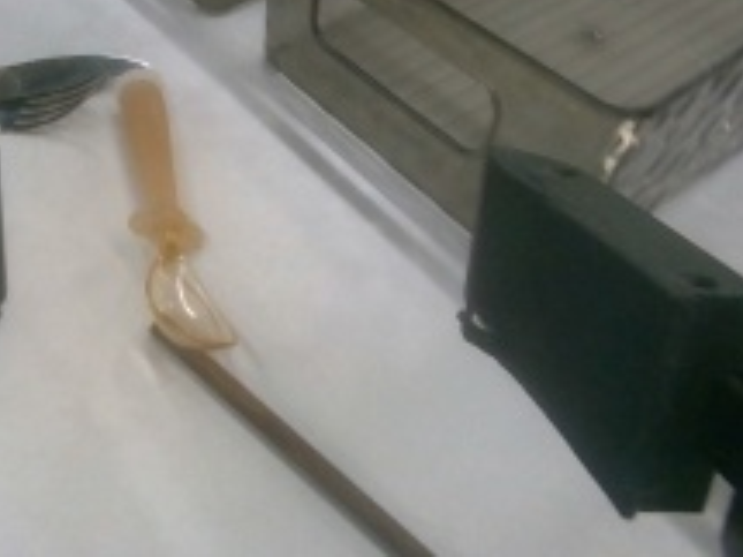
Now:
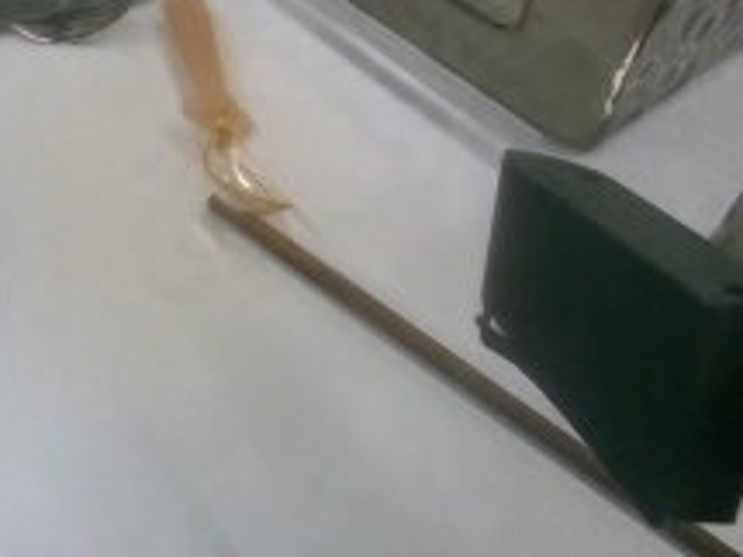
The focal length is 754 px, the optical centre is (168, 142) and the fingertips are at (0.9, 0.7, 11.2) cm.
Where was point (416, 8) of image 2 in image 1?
[378, 114]
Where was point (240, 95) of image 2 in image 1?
[192, 203]
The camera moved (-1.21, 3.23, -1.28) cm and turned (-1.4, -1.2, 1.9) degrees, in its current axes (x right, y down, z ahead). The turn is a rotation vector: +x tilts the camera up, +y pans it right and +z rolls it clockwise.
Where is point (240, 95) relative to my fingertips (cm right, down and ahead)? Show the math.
Same point in image 1: (192, 203)
Lens distortion: small
Without the rotation = (192, 203) rotated by (1.4, 1.2, -1.9) degrees = (209, 183)
Parallax in y = 183 - 95 = 88 px
Pixels from centre = 183 - 142 = 41 px
Depth = (focal length × move down - pixels from centre × move ahead) / parallax = (754 × 3.23 - 41 × (-1.28)) / 88 = (2435.42 - (-52.48)) / 88 = 2487.9 / 88 = 28.3 cm
Right of the camera = (x - centre x) × depth / focal length = (240 - 168) × 28.3 / 754 = 2.7 cm
Down from the camera = (y - centre y) × depth / focal length = (95 - 142) × 28.3 / 754 = -1.8 cm
From the fingertips = (right, down, depth) - fingertips = (2.7, -1.8, 28.3) - (0.9, 0.7, 11.2) = (1.8, -2.5, 17.1) cm
Would the fingertips close on that exact spot? no
